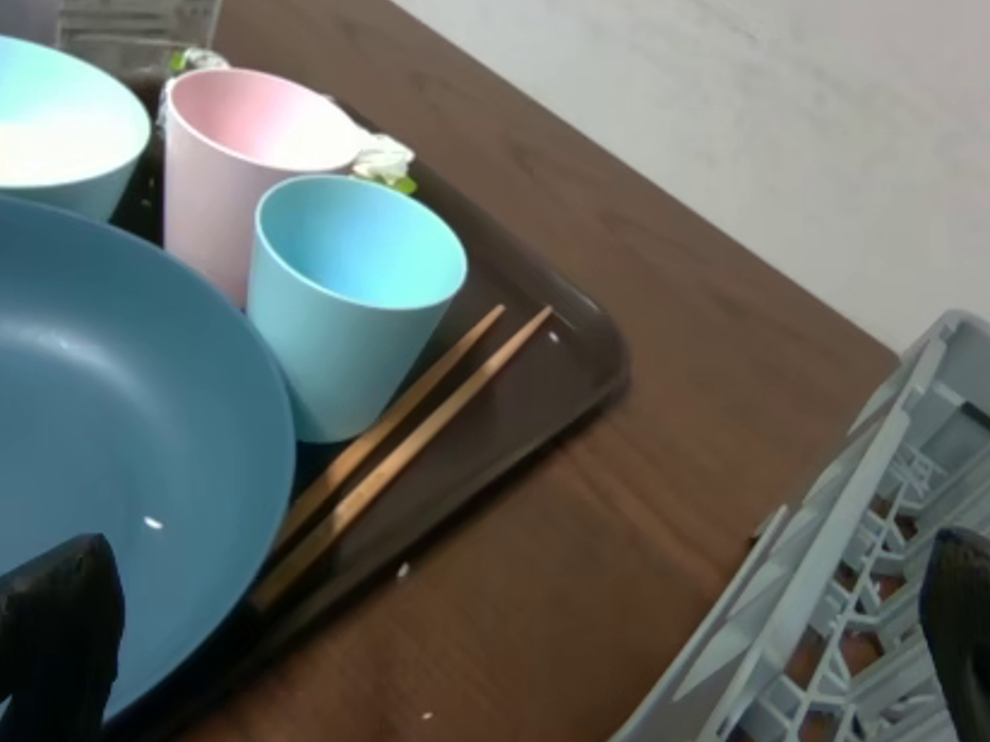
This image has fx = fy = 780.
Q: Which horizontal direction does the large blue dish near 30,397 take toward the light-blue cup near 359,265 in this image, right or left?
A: Right
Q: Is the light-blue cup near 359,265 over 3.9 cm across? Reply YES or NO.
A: YES
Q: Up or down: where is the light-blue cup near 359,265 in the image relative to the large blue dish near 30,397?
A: Up
